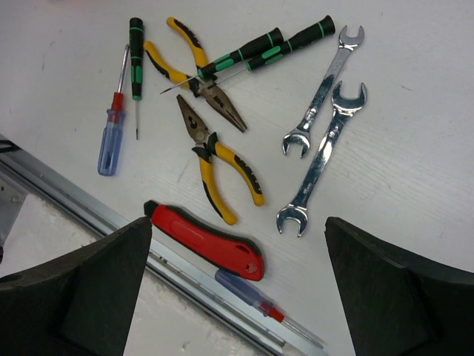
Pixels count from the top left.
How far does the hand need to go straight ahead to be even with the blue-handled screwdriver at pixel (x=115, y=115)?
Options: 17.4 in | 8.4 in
8.4 in

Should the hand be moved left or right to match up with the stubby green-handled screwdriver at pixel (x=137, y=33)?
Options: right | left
left

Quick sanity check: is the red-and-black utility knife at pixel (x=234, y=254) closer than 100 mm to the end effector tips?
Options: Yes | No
No

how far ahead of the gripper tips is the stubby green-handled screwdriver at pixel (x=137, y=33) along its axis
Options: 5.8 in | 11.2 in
11.2 in

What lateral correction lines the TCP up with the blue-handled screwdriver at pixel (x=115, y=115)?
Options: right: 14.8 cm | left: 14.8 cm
left: 14.8 cm

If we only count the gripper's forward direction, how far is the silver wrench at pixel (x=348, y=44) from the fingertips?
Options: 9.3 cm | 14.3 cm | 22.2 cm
22.2 cm

